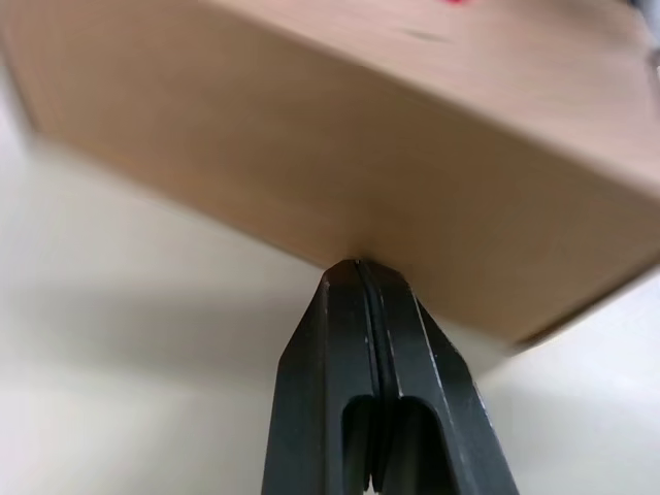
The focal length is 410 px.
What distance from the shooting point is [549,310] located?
9.0 centimetres

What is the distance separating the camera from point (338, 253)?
9.7 cm

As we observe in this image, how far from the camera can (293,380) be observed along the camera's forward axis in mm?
61

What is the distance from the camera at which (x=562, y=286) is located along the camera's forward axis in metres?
0.08

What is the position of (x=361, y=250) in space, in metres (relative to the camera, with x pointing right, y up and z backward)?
(0.007, 0.000, -0.091)

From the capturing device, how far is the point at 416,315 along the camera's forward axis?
0.07 m

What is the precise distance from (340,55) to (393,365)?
0.04 metres

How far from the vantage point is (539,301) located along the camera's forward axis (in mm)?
88

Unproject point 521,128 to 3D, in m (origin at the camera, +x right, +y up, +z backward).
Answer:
(0.026, 0.016, -0.055)

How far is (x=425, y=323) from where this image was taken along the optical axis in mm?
68

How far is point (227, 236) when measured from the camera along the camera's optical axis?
0.11 m

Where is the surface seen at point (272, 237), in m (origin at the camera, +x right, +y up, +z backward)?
(-0.015, 0.003, -0.105)

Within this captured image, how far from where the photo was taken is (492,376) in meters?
0.10
